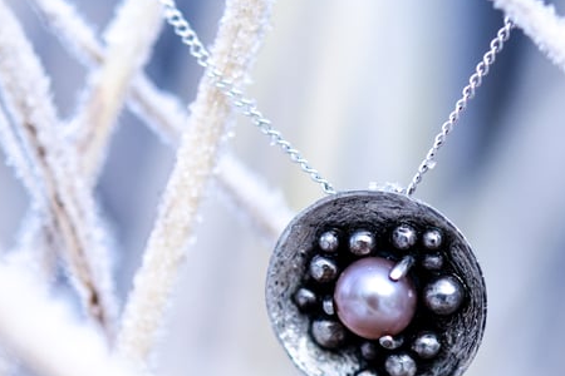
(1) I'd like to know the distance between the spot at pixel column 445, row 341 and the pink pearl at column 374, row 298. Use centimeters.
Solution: 0.8 cm or so.
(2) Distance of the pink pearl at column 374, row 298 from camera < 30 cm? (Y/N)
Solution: Y
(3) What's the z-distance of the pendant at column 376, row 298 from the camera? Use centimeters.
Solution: It's 13.5 cm away.
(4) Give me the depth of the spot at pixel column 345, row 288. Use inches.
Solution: That's 5.4 in.
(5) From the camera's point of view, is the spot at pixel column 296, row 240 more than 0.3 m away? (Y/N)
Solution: N
